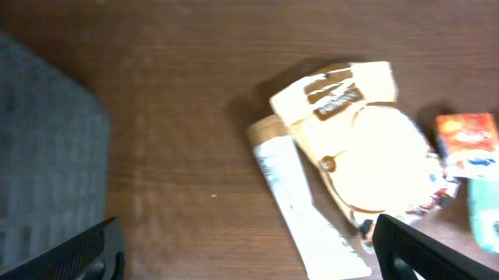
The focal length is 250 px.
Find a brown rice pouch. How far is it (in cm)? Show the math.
Position in the image: (364, 145)
Edges: (321, 69), (409, 222)
Size in pixels = √((409 − 321)² + (222 − 69)²) = 177 px
Real size ≈ 22.4 cm
Depth = focal length × real size ÷ size in pixels = 250 × 22.4 ÷ 177 = 31.6 cm
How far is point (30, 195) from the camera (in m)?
0.201
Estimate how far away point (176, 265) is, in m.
0.331
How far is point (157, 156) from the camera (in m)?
0.346
